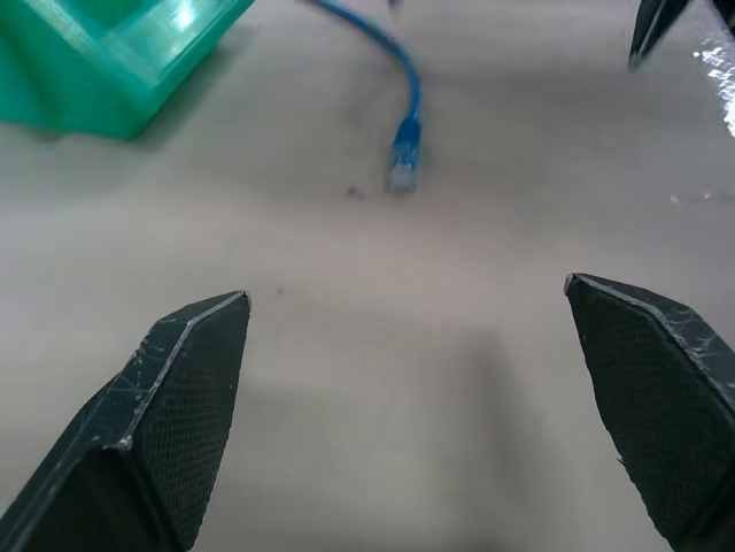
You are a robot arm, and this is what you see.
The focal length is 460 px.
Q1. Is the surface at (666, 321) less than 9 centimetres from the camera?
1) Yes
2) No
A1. 1

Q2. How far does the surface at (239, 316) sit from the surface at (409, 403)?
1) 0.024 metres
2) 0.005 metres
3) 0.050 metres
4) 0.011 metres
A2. 3

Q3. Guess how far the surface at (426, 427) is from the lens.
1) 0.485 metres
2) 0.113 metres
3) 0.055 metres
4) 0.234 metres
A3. 2

